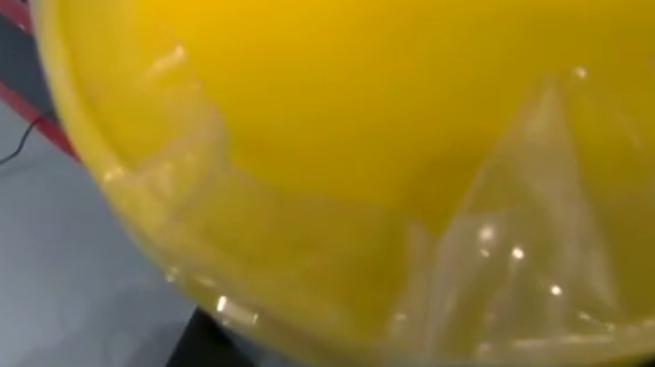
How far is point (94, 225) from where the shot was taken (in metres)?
1.32

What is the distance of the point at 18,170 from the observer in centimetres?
141.3

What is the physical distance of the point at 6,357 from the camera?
3.997ft

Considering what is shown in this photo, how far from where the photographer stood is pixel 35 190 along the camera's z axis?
1.39 meters

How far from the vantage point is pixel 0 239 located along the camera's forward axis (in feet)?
4.40

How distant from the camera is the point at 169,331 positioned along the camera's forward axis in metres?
1.21
